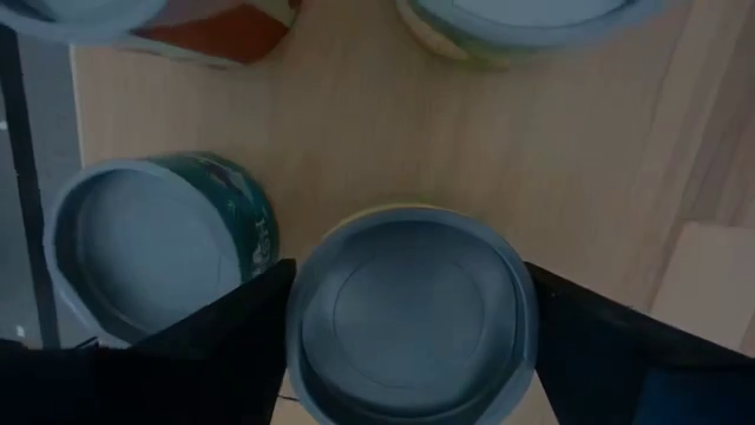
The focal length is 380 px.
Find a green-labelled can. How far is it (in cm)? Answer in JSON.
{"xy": [155, 255], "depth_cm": 11.9}
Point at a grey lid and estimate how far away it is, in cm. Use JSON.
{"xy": [406, 313], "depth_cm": 10.2}
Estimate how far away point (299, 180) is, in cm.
14.1
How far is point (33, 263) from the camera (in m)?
1.258
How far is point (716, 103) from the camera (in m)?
0.153
